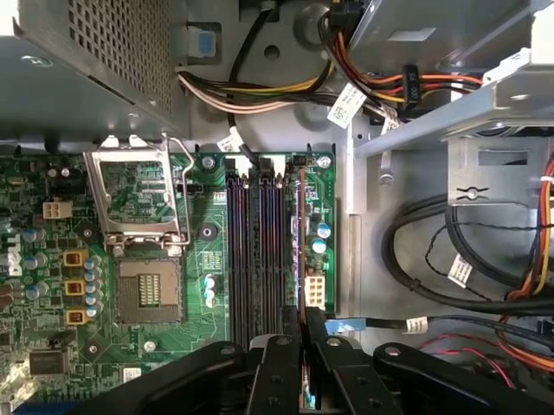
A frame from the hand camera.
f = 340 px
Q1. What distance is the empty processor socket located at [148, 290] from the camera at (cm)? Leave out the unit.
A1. 21.6

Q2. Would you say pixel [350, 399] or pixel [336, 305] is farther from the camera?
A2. pixel [336, 305]

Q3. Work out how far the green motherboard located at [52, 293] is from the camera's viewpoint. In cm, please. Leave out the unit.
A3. 21.6

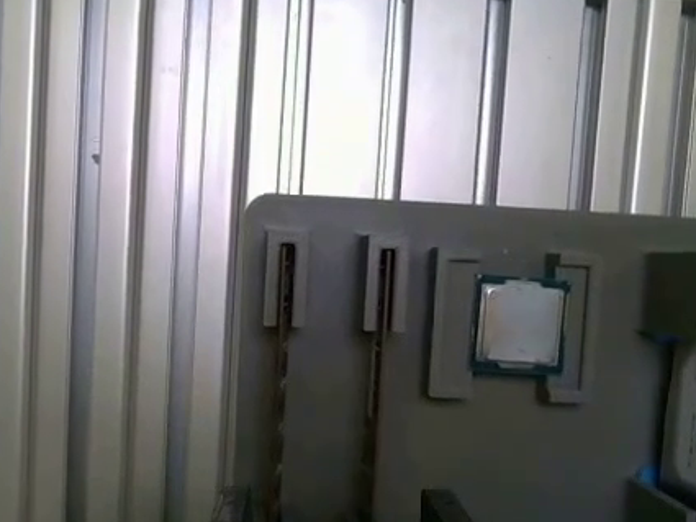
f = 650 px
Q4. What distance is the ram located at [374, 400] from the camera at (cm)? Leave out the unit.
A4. 25.1

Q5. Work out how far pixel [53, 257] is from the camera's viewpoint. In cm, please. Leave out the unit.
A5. 24.6

